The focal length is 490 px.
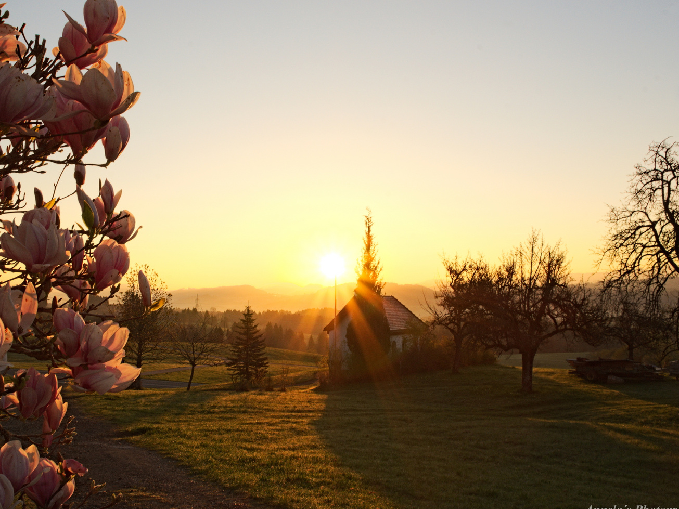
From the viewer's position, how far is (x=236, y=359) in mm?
33059

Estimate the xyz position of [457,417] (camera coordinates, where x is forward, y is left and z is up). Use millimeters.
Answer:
(16984, -3994, -5543)

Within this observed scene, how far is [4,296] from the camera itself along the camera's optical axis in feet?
3.47

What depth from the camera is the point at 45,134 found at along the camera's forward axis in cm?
145

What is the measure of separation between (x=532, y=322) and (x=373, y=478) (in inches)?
513

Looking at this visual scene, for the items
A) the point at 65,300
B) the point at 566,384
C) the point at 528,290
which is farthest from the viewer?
the point at 566,384

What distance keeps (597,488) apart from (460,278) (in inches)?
685

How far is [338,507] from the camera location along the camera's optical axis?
25.2 feet

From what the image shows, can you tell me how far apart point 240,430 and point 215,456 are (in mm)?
3206

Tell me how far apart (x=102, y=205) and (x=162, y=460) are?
10.2 meters

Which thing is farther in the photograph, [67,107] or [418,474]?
[418,474]

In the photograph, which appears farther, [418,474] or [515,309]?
[515,309]

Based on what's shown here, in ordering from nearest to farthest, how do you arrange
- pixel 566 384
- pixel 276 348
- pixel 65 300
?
pixel 65 300 < pixel 566 384 < pixel 276 348

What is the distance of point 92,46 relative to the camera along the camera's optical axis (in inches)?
56.3

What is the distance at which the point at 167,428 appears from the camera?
13459mm

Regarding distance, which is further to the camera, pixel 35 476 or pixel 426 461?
pixel 426 461

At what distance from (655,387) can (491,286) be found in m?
10.1

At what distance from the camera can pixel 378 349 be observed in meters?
28.7

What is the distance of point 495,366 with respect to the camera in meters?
34.2

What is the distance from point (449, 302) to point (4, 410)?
23.2 meters

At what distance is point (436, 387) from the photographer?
2466 centimetres

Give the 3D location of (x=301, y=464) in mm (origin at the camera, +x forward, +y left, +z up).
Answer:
(10104, 791, -4320)

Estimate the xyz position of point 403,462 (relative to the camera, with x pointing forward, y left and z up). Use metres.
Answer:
(10.67, -1.36, -4.48)
